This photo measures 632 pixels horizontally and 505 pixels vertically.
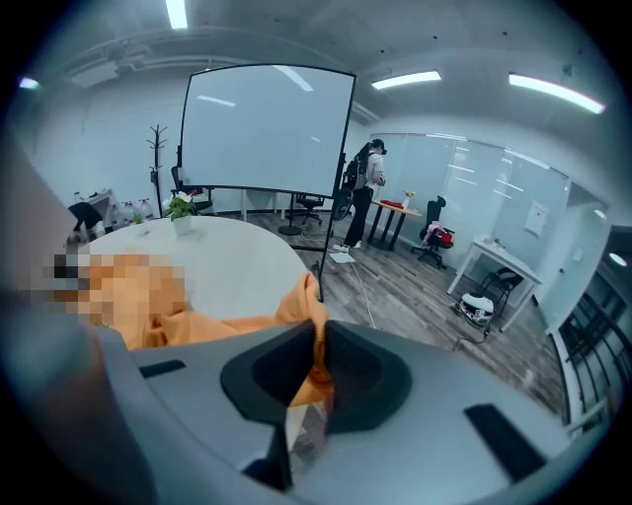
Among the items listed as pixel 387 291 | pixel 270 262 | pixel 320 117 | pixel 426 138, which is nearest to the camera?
pixel 270 262

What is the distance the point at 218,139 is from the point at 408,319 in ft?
6.859

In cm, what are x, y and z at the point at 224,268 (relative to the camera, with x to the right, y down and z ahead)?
(-23.8, 4.9, 32.8)

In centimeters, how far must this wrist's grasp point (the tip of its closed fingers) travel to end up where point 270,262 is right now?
30.7

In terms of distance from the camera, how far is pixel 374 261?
2.059 m

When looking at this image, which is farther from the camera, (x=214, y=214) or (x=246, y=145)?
(x=214, y=214)

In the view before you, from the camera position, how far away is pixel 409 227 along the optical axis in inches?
118.37

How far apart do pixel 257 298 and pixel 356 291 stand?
4.315 ft

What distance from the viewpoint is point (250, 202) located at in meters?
2.916

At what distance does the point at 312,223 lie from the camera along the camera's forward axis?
3.070 m

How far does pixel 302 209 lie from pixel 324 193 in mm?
2586

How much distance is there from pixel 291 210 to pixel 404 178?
256.6 cm

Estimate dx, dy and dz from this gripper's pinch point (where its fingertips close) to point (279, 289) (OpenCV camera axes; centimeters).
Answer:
(-8.1, 3.3, 19.8)

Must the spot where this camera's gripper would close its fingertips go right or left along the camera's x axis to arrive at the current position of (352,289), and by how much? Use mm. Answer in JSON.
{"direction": "right", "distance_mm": 318}

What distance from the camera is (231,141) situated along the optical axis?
0.780 meters

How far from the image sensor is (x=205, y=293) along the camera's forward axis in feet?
0.821

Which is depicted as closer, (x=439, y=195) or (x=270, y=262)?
(x=270, y=262)

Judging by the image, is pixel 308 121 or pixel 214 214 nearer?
pixel 308 121

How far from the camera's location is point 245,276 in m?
0.318

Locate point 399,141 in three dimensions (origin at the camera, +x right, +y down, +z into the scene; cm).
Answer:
(180.1, -248.9, 276.8)

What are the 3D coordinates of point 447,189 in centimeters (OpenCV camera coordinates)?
(238.9, -112.1, 220.6)

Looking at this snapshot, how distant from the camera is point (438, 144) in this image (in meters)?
2.112

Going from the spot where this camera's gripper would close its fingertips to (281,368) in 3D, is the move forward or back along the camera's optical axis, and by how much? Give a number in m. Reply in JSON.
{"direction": "back", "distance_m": 0.033}

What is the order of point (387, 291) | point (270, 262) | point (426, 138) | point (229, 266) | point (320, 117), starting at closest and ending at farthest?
point (229, 266), point (270, 262), point (320, 117), point (387, 291), point (426, 138)

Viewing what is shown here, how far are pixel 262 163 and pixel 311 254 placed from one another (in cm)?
125.5

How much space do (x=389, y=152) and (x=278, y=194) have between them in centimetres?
281.6

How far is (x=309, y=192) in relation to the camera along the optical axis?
1.011 metres
